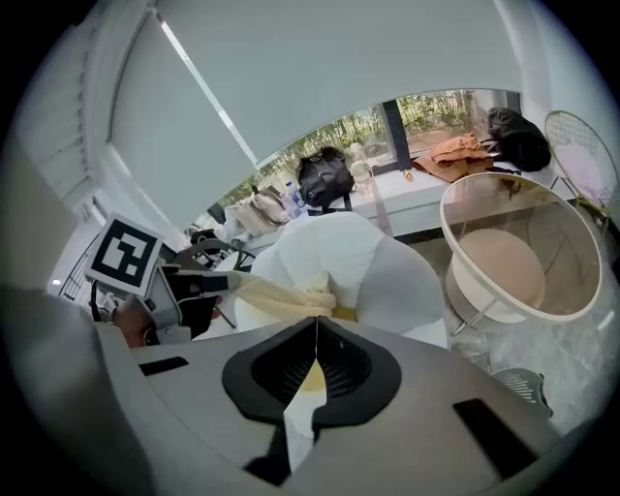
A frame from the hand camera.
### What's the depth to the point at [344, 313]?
53.0 centimeters

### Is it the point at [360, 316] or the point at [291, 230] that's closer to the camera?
the point at [360, 316]

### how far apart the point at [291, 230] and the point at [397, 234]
62.4 centimeters

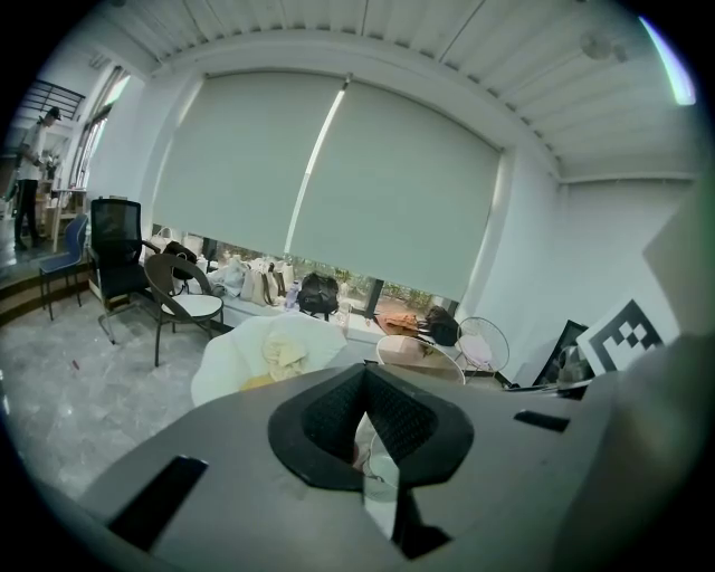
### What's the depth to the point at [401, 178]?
123.0 centimeters

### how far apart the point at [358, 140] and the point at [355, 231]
77.4 centimeters

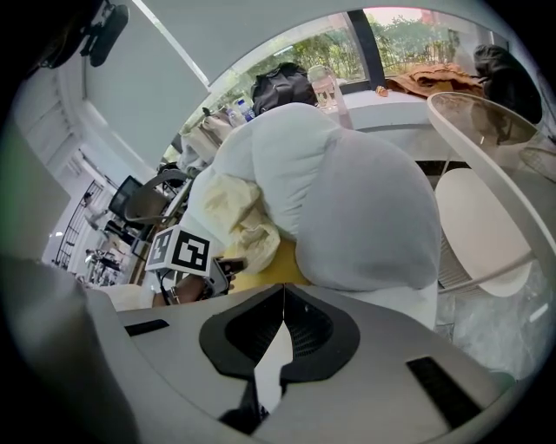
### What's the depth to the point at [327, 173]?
21.3 centimeters

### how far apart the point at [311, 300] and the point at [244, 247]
35.0 centimeters

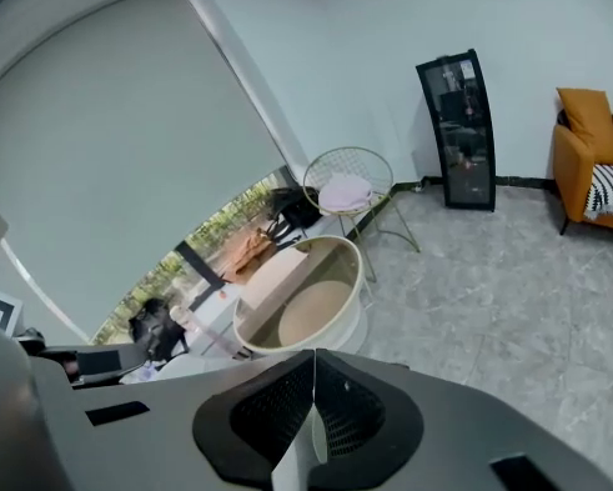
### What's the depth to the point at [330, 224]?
130.7 centimeters

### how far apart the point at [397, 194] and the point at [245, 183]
148.5 centimeters

